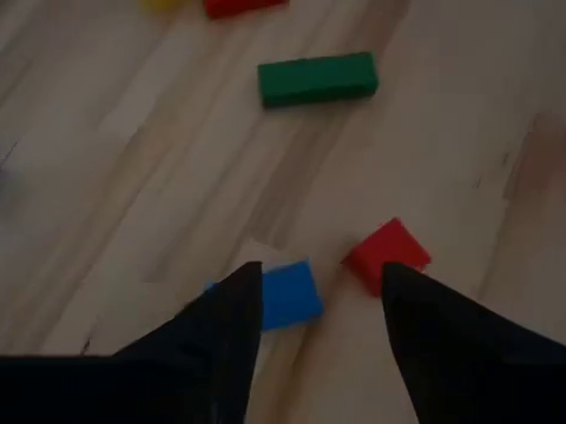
Input: Tell me the distance from the viewpoint to the small blue block seen at [290, 292]. Roughly is fine. Reply in plain English.
Output: The small blue block seen at [290, 292] sits 20 cm from the camera.
Input: How do the red cube seen at [389, 252] and the point at [403, 222] compare, which is closer to the camera? Reply in plain English.
Output: Checking the red cube seen at [389, 252] against the point at [403, 222], the one with less depth is the red cube seen at [389, 252].
Input: The point at [375, 355]: more than 30 cm from the lens or not? (yes/no)
Output: no
Input: Please identify which of the point at [152, 282] and the point at [550, 134] is nearest the camera. Reply in plain English.
Output: The point at [152, 282] and the point at [550, 134] differ in depth, and the closer of them is the point at [152, 282].
Input: the depth at the point at [239, 300]? Roughly is fine. Reply in plain English.
Output: Seen from the camera, the point at [239, 300] lies at a depth of 8 cm.
